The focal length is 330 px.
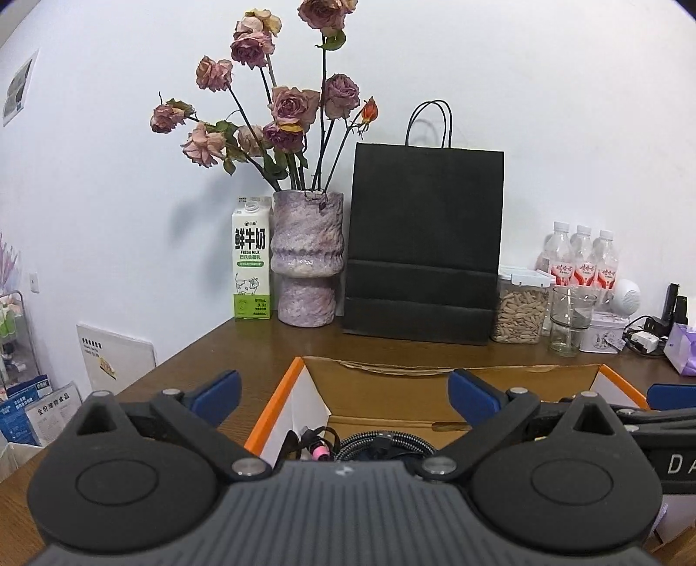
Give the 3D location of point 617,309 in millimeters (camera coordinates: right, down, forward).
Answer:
(592, 41, 523)

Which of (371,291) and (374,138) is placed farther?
(374,138)

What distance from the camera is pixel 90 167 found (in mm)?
751

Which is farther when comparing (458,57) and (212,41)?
(212,41)

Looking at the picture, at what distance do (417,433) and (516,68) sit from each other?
71.8 cm

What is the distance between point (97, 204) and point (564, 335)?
4.104 feet

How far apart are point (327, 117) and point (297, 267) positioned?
25.8 centimetres

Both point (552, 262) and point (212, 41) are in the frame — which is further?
point (212, 41)

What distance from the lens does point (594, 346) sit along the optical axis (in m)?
0.47

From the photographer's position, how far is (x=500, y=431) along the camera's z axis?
7.2 cm

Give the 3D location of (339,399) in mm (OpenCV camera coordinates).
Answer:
(-6, 108, 312)

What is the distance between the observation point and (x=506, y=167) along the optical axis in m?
0.57

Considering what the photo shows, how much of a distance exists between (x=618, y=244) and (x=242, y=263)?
82.4 centimetres

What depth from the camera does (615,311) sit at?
0.53 m

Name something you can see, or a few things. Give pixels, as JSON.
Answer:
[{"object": "coiled cable", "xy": [383, 444]}]

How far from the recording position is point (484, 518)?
0.04 meters

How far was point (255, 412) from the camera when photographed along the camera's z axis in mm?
329

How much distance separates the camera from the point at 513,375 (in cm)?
28.6
